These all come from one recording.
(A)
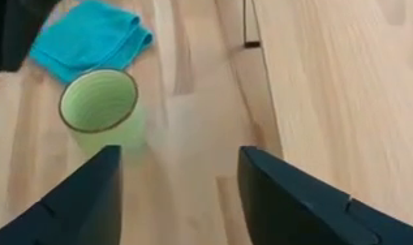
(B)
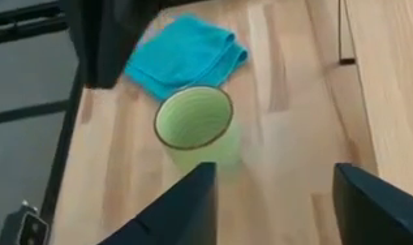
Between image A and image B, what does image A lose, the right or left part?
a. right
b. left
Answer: b
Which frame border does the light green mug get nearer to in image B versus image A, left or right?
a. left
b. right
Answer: b
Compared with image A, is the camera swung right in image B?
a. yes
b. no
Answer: b
